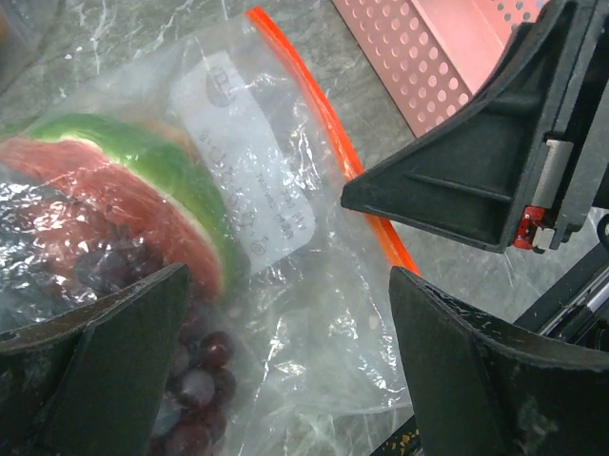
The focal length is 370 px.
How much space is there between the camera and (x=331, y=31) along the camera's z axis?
0.362 metres

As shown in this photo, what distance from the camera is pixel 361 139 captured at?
33.4 centimetres

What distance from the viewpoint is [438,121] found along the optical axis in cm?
31.8

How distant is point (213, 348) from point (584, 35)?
0.215 m

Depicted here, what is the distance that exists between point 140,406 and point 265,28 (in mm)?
224

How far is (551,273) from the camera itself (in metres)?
0.357

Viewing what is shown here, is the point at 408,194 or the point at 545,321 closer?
the point at 408,194

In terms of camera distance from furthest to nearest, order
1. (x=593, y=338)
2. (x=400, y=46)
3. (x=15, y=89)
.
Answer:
(x=593, y=338) → (x=400, y=46) → (x=15, y=89)

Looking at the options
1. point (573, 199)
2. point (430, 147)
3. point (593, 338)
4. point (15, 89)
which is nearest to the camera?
point (573, 199)

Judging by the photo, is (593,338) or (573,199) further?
(593,338)

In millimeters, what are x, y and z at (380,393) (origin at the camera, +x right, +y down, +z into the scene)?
(54, 116, 264)

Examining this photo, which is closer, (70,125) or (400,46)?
(70,125)

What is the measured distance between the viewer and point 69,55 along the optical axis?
0.276 meters

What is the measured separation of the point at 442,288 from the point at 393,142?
5.46 inches

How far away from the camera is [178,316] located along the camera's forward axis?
0.446ft

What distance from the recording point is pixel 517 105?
0.149 m

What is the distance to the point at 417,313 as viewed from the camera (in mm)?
120

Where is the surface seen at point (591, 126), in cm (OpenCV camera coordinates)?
(10.8, -3.9, 13.8)

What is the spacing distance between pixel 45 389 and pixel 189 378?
12.9 cm

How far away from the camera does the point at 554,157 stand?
15.2 cm

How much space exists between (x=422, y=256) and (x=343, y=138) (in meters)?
0.146

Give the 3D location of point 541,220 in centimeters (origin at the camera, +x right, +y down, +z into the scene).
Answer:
(10.3, -0.4, 15.9)

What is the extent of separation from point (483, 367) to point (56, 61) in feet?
1.087
